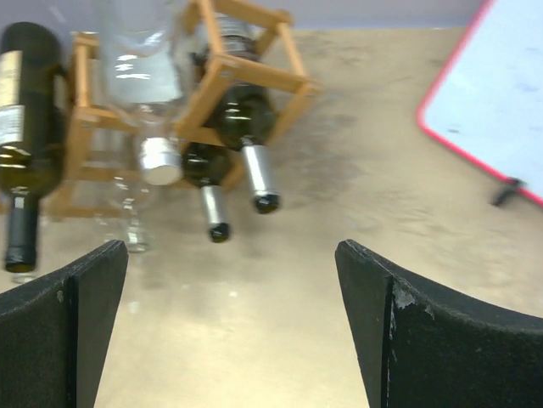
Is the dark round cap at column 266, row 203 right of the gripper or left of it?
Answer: Right.
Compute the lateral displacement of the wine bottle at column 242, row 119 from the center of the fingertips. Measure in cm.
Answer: 0.9 cm to the right.
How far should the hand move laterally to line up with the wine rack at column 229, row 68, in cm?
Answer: 0.4 cm to the left.
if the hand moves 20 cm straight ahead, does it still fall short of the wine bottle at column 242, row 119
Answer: Yes.
